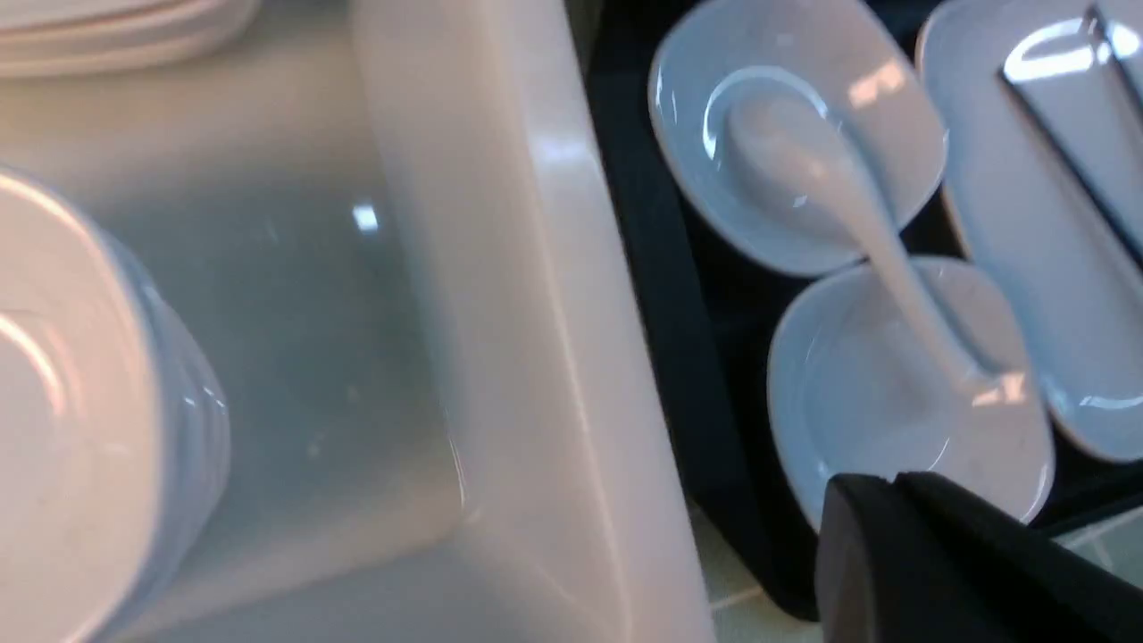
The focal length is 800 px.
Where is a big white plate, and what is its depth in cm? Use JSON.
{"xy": [1038, 239], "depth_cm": 37.6}
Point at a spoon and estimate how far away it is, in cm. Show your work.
Pixel: (799, 154)
Edges: (751, 94), (979, 405)
Apparent size = √((979 - 751)² + (405 - 94)²) = 386 px
Actual size ≈ 16.7 cm
Distance = focal length · actual size / apparent size = 800 · 16.7 / 386 = 34.6 cm
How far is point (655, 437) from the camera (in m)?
0.174
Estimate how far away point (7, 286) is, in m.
0.184
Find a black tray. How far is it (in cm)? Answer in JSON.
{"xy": [712, 297], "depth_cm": 33.0}
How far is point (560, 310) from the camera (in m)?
0.172
